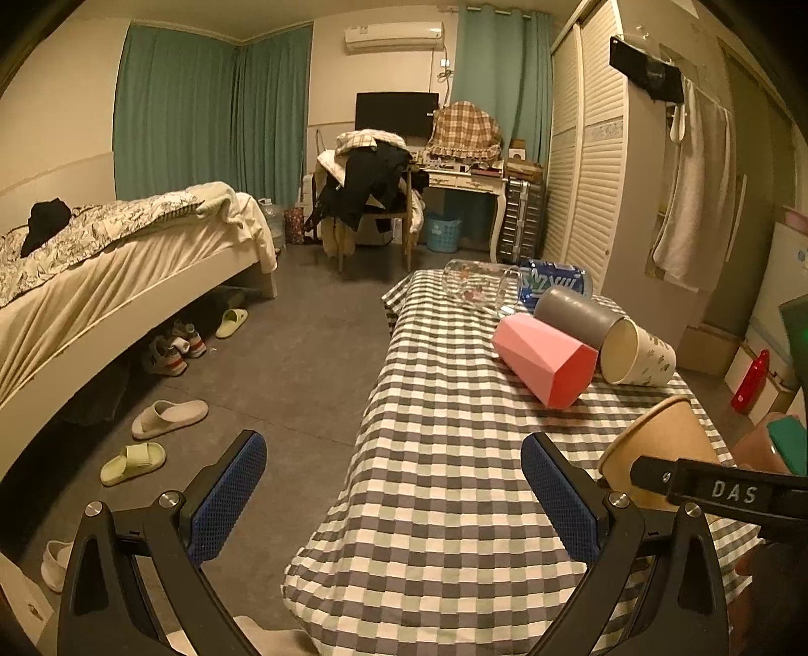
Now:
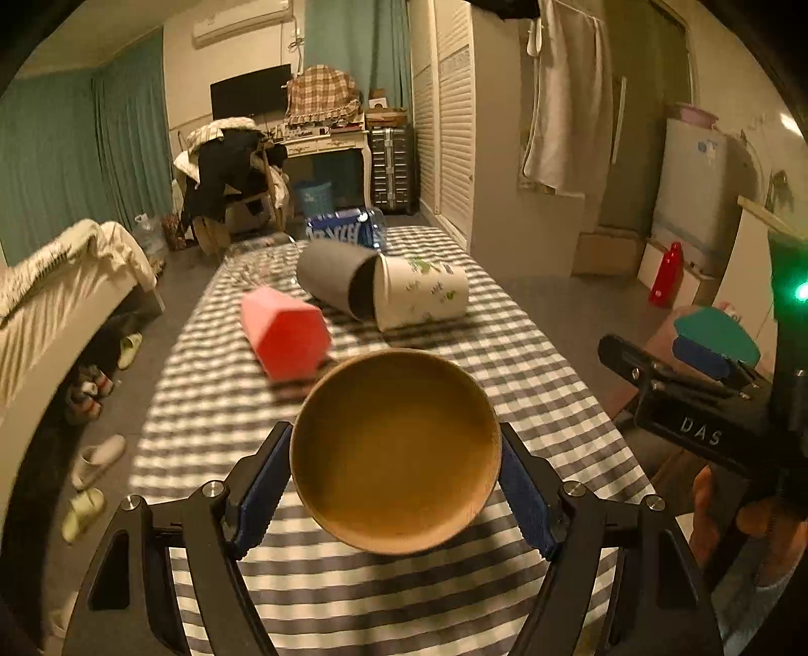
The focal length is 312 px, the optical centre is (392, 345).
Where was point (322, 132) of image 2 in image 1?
[462, 170]
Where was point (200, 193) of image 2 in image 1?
[342, 195]
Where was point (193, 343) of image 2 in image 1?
[423, 345]
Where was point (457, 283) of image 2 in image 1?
[671, 358]
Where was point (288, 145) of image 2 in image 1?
[430, 173]
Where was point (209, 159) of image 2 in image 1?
[359, 165]
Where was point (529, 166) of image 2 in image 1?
[659, 252]
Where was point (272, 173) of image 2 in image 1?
[413, 197]
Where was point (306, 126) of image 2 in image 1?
[447, 160]
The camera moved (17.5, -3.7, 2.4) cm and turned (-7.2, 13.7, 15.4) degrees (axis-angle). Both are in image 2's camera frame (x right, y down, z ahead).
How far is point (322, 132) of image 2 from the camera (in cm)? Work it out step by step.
Match in image 1: (462, 170)
Lens distortion: too large to triangulate
Estimated depth ≈ 189.1 cm
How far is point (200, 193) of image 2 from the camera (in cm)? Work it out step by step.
Match in image 1: (342, 195)
Lens distortion: too large to triangulate
Estimated depth ≈ 129.6 cm
